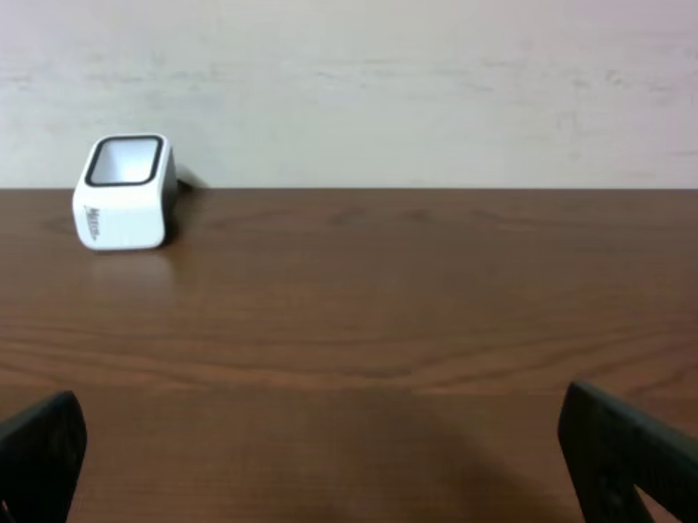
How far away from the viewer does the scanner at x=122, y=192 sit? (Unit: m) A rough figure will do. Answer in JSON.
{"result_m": 0.44}
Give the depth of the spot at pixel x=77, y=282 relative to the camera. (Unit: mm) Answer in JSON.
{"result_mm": 416}
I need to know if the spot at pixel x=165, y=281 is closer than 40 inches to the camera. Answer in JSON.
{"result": true}
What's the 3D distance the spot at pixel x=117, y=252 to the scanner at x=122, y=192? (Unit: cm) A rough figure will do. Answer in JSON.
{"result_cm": 6}
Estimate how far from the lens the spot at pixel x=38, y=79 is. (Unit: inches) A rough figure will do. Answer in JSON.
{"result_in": 21}
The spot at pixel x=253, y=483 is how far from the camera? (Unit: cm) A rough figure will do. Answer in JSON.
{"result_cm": 26}
